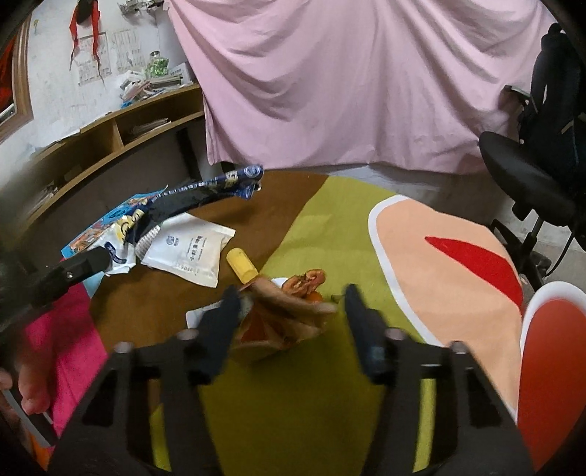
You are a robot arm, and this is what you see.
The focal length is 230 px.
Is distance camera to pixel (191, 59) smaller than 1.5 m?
Yes
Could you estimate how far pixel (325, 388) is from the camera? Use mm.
About 96 mm
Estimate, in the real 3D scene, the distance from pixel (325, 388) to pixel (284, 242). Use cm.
About 11.6 cm
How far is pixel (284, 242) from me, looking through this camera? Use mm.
About 182 mm
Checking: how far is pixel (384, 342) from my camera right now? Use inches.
About 2.8 in
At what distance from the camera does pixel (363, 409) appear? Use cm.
About 8.3 cm
